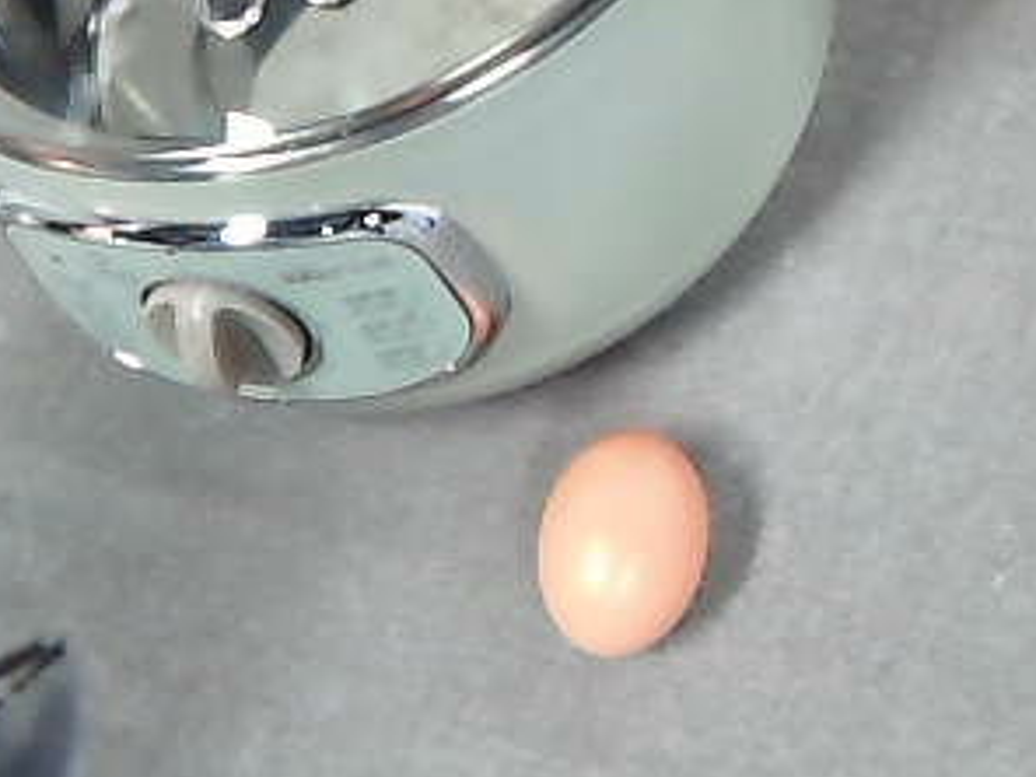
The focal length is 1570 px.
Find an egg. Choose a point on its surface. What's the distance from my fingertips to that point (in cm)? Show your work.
Where the fingertips would meet: pixel (652, 685), depth ≈ 13.4 cm
Egg: pixel (628, 540), depth ≈ 38.3 cm
Ahead = object depth − fingertip depth = 38.3 − 13.4 = 24.9 cm
Right of the fingertips ≈ -0.6 cm
Down from the fingertips ≈ 1.3 cm
Distance = √(ahead² + right² + down²) = √(24.9² + (-0.6)² + 1.3²) = 24.9 cm
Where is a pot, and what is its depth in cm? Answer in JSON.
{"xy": [628, 180], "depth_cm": 37.6}
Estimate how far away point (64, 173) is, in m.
0.35
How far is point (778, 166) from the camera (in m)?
0.43
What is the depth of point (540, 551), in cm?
39.7
